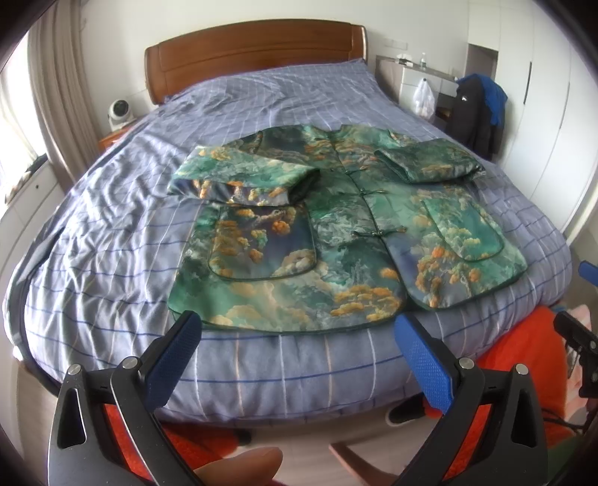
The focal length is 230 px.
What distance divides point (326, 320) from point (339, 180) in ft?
0.909

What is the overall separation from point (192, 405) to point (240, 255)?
0.196 metres

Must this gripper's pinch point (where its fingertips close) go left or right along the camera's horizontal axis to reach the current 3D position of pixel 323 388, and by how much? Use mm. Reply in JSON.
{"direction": "right", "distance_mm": 28}

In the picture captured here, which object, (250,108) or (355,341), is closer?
(355,341)

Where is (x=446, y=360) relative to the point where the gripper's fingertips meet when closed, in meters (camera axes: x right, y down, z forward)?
(0.055, 0.007, -0.067)

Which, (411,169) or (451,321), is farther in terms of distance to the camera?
(411,169)

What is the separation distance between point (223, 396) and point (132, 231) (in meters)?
0.332

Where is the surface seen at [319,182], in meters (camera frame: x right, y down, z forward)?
(0.041, -0.116, 0.403)

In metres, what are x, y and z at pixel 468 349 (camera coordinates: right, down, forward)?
(0.237, 0.141, 0.227)

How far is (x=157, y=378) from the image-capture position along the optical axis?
0.060m

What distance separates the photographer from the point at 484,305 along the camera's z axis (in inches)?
9.06

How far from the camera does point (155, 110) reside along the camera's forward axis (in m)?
1.197

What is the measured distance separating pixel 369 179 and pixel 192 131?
666 mm

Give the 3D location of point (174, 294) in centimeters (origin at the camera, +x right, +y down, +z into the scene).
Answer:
(-14.6, 5.7, 24.4)

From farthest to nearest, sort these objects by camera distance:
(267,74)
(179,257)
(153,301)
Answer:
(267,74) > (179,257) > (153,301)

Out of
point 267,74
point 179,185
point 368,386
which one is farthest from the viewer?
point 267,74

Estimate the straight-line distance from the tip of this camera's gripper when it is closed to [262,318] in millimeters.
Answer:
114

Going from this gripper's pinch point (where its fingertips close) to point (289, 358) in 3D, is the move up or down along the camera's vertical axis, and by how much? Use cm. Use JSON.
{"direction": "down", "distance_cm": 7.9}

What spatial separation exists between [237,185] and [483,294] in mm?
409

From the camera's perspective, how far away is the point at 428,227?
32.3cm

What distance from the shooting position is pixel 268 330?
0.223m

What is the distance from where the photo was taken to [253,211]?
1.113 feet

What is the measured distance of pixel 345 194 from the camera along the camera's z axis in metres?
0.380

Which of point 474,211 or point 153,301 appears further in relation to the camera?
point 474,211

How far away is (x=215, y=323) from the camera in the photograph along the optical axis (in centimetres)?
22.5

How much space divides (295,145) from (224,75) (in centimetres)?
141.7

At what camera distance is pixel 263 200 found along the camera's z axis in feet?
1.114
